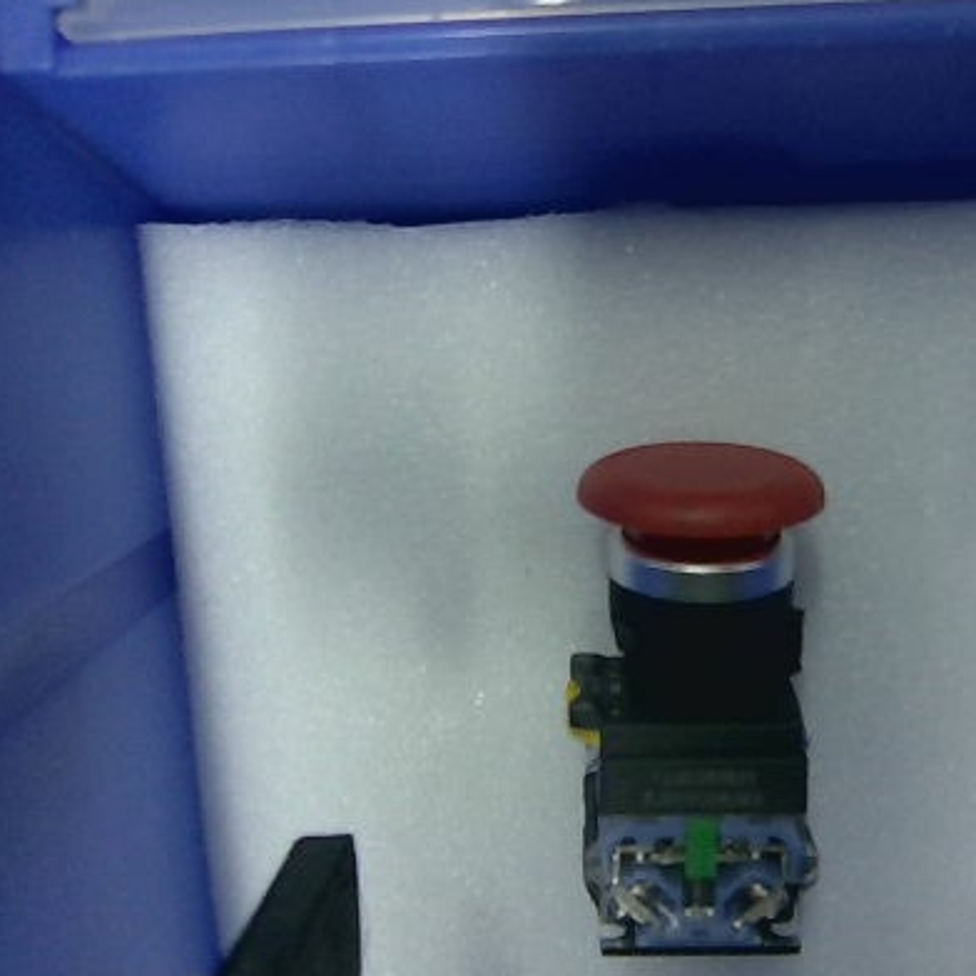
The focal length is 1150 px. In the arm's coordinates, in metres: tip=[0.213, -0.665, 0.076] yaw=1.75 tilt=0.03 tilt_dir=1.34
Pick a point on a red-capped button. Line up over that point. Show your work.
Red-capped button: at (666, 494)
Where the gripper would land: (709, 799)
Offset right in the picture ≈ -0.005 m
Offset up in the picture ≈ 0.049 m
Picture right, in the arm's axes = (cos(yaw), sin(yaw)) = (cos(1.75), sin(1.75)) = (-0.178, 0.984)
Picture up, in the arm's axes = (-sin(yaw), cos(yaw)) = (-0.984, -0.178)
Move = offset right × picture right + offset up × picture up = -0.005 × (-0.178, 0.984) + 0.049 × (-0.984, -0.178) = (-0.047, -0.014) m
New position = tip + move = (0.213, -0.665) + (-0.047, -0.014) = (0.166, -0.679) m
Distance to move = √((-0.047)² + (-0.014)²) = 0.049 m
Already lined up (within 0.02 m)? 0.049 ≥ 0.02, so no
